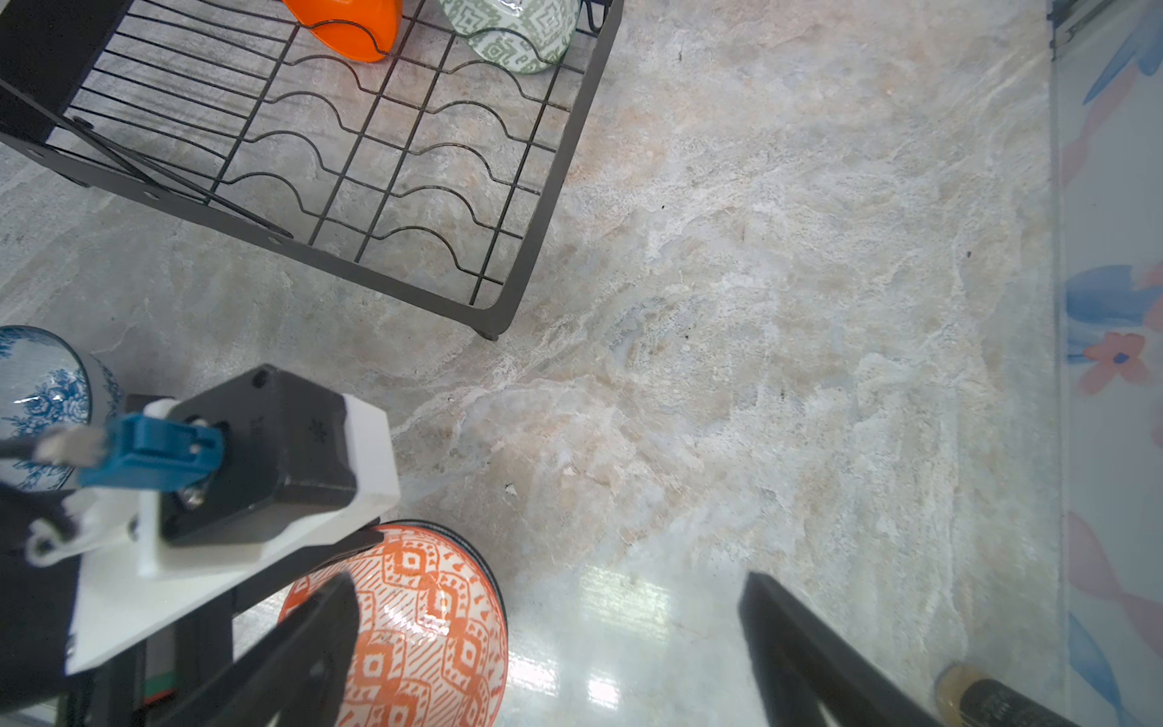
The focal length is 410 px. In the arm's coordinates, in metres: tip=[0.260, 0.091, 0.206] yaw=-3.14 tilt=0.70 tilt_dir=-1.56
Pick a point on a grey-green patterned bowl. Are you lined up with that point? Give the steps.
Grey-green patterned bowl: at (515, 51)
Going straight down, the gripper lands at: (550, 509)
Error right in the image ≈ -0.026 m
Error up in the image ≈ 0.336 m
Image right, in the arm's axes = (cos(yaw), sin(yaw)) = (cos(-3.14), sin(-3.14)) = (-1.000, -0.002)
Image up, in the arm's axes = (-sin(yaw), cos(yaw)) = (0.002, -1.000)
Move = error right · image right + error up · image up = -0.026 · (-1.000, -0.002) + 0.336 · (0.002, -1.000) = (0.027, -0.336) m
Goal = tip + move = (0.260, 0.091) + (0.027, -0.336) = (0.287, -0.245) m
Length of the move = √(0.027² + (-0.336)²) = 0.337 m
Lined up (within 0.02 m)? 0.337 ≥ 0.02, so no
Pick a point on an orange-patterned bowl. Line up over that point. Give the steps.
Orange-patterned bowl: at (430, 660)
Going straight down, the gripper lands at: (550, 509)
Error right in the image ≈ -0.054 m
Error up in the image ≈ -0.052 m
Image right, in the arm's axes = (cos(yaw), sin(yaw)) = (cos(-3.14), sin(-3.14)) = (-1.000, -0.002)
Image up, in the arm's axes = (-sin(yaw), cos(yaw)) = (0.002, -1.000)
Move = error right · image right + error up · image up = -0.054 · (-1.000, -0.002) + (-0.052) · (0.002, -1.000) = (0.054, 0.052) m
Goal = tip + move = (0.260, 0.091) + (0.054, 0.052) = (0.314, 0.143) m
Length of the move = √(0.054² + 0.052²) = 0.075 m
Already lined up (within 0.02 m)? 0.075 ≥ 0.02, so no
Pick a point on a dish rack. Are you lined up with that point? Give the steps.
Dish rack: at (389, 170)
Going straight down, the gripper lands at: (550, 509)
Error right in the image ≈ -0.129 m
Error up in the image ≈ 0.246 m
Image right, in the arm's axes = (cos(yaw), sin(yaw)) = (cos(-3.14), sin(-3.14)) = (-1.000, -0.002)
Image up, in the arm's axes = (-sin(yaw), cos(yaw)) = (0.002, -1.000)
Move = error right · image right + error up · image up = -0.129 · (-1.000, -0.002) + 0.246 · (0.002, -1.000) = (0.129, -0.246) m
Goal = tip + move = (0.260, 0.091) + (0.129, -0.246) = (0.389, -0.155) m
Length of the move = √(0.129² + (-0.246)²) = 0.278 m
Lined up (within 0.02 m)? 0.278 ≥ 0.02, so no
